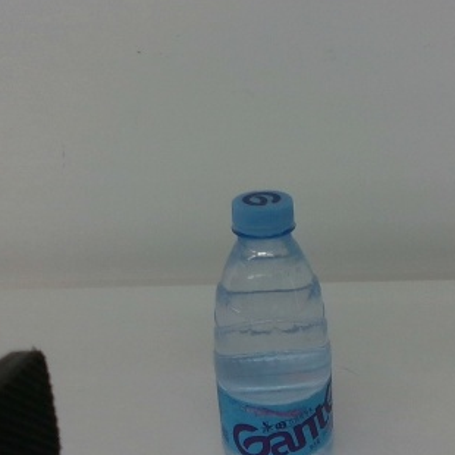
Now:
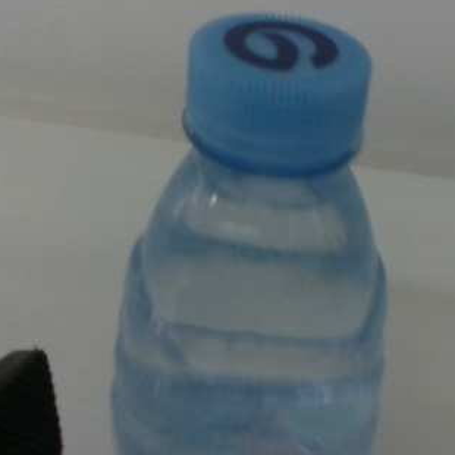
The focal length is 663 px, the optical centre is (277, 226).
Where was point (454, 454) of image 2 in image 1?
[404, 418]
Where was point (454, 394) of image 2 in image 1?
[403, 391]
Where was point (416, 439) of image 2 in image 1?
[382, 413]
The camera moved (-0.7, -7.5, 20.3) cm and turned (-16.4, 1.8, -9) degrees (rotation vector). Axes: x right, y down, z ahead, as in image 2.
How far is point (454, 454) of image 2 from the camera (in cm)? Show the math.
In image 1: (404, 418)
Lens distortion: small
Corrected for the turn = (404, 418) rotated by (16.4, -1.8, 9) degrees = (362, 238)
Disparity in y = 238 - 454 = -216 px
Pixels from centre = 238 - 226 = 12 px
Depth = (focal length * move down - pixels from centre * move ahead) / disparity = (663 * (-7.5) - 12 * 20.3) / (-216) = (-4972.5 - 243.6) / (-216) = -5216.1 / (-216) = 24.1 cm
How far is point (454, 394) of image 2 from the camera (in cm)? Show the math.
In image 1: (403, 391)
Lens distortion: small
Corrected for the turn = (403, 391) rotated by (16.4, -1.8, 9) degrees = (366, 214)
Disparity in y = 214 - 394 = -180 px
Pixels from centre = 214 - 226 = -12 px
Depth = (focal length * move down - pixels from centre * move ahead) / disparity = (663 * (-7.5) - (-12) * 20.3) / (-180) = (-4972.5 - (-243.6)) / (-180) = -4728.9 / (-180) = 26.3 cm
